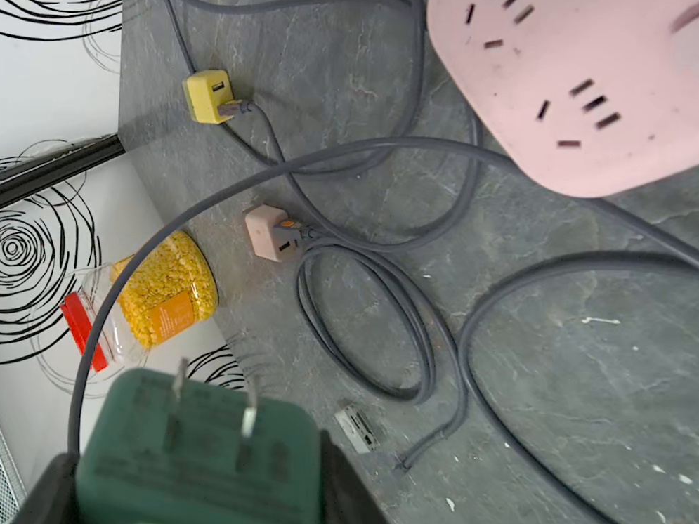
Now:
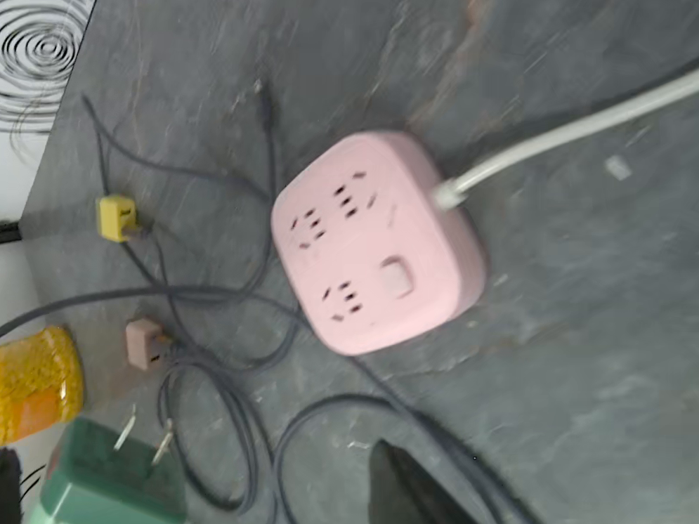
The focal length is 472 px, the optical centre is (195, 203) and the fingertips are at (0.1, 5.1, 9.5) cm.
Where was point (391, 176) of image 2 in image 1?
out of view
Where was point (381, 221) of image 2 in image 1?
out of view
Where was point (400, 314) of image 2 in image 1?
out of view
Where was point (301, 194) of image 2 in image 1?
out of view
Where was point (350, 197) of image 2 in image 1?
out of view
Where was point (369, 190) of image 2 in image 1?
out of view
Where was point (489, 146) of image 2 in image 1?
out of view
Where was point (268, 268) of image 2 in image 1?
[423, 103]
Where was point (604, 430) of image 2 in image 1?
out of view
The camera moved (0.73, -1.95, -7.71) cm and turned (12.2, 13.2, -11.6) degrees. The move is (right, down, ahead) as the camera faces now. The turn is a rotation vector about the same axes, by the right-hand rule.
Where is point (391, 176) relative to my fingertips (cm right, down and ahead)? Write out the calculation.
Match in image 1: out of view, so can't triangulate
Estimated depth: about 22.8 cm
Right of the camera = (x - centre x) * depth / focal length = (391 - 195) * 22.8 / 472 = 9.5 cm
Down from the camera = (y - centre y) * depth / focal length = (176 - 203) * 22.8 / 472 = -1.3 cm
From the fingertips = (right, down, depth) - fingertips = (9.5, -1.3, 22.8) - (0.1, 5.1, 9.5) = (9.4, -6.4, 13.3) cm
Is that point where the fingertips would close? no
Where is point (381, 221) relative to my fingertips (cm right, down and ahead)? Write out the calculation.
Match in image 1: out of view, so can't triangulate
Estimated depth: about 23.5 cm
Right of the camera = (x - centre x) * depth / focal length = (381 - 195) * 23.5 / 472 = 9.3 cm
Down from the camera = (y - centre y) * depth / focal length = (221 - 203) * 23.5 / 472 = 0.9 cm
From the fingertips = (right, down, depth) - fingertips = (9.3, 0.9, 23.5) - (0.1, 5.1, 9.5) = (9.2, -4.2, 14.0) cm
Is that point where the fingertips would close? no
